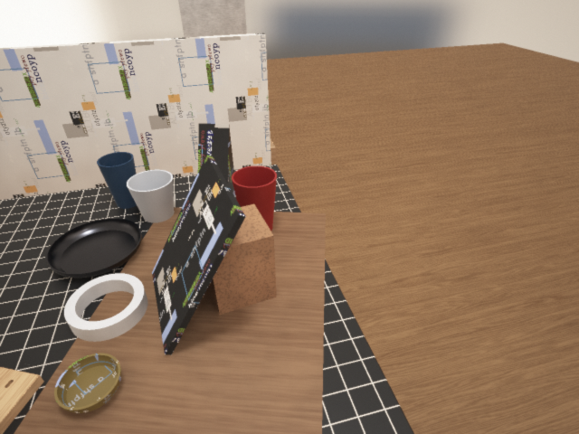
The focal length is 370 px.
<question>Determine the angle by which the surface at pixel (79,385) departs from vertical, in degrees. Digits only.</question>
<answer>90</answer>
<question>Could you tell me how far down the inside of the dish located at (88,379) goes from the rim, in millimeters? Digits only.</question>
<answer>15</answer>
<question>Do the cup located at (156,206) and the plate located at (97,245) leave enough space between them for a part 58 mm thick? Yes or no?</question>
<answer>No.</answer>
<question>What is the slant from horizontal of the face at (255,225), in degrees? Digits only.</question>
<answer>0</answer>
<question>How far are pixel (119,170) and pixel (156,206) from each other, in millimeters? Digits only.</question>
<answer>100</answer>
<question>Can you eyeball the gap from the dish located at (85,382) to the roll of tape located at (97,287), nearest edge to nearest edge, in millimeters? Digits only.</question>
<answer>34</answer>
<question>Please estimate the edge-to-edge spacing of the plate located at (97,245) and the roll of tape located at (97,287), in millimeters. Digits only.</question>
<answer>21</answer>
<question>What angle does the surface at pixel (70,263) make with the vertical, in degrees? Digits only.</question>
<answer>90</answer>
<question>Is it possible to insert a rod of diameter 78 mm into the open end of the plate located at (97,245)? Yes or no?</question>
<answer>Yes.</answer>
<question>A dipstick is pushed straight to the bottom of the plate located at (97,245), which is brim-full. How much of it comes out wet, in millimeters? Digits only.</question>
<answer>17</answer>
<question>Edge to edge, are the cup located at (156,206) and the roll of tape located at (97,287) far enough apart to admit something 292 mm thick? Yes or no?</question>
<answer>No.</answer>
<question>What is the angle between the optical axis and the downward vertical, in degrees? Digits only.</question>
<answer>55</answer>
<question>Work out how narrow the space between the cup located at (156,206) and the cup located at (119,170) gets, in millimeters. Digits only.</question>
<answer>16</answer>
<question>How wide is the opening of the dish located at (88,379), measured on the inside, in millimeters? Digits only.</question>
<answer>63</answer>
